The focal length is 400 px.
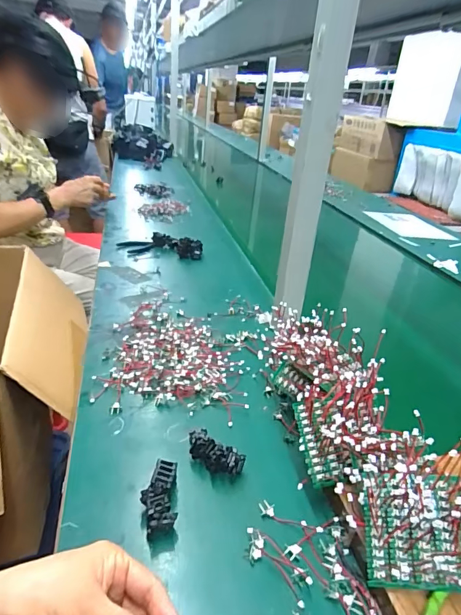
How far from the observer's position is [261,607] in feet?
1.06

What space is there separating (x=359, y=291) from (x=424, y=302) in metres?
0.20

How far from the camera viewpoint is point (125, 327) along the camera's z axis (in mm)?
676

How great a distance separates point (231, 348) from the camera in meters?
0.63

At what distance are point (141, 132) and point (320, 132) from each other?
7.296 ft

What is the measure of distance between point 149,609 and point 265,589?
11.0 cm

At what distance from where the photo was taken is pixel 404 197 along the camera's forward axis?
2.20 meters

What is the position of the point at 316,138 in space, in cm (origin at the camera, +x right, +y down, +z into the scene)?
(12.1, -23.6, 56.2)

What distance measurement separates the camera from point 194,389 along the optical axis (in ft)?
1.76

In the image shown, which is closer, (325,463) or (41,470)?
(325,463)

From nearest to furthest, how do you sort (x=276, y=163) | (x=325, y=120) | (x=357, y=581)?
1. (x=357, y=581)
2. (x=325, y=120)
3. (x=276, y=163)

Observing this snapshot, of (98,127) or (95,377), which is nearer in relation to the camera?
(95,377)

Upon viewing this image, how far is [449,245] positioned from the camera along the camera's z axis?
121.4cm

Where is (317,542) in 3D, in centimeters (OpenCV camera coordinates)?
(8.0, 21.4, 36.8)

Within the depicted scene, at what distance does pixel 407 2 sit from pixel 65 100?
37.18 inches

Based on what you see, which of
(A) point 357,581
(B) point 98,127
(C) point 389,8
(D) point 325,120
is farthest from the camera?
(B) point 98,127

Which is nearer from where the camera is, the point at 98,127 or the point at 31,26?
the point at 31,26

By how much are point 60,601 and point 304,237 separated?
596mm

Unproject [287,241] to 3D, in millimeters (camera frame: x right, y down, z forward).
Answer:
(99, -115, 702)

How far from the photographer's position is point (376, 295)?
108.0 cm

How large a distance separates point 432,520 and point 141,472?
27.6cm

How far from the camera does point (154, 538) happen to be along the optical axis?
0.37 m

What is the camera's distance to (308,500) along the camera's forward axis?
1.331ft
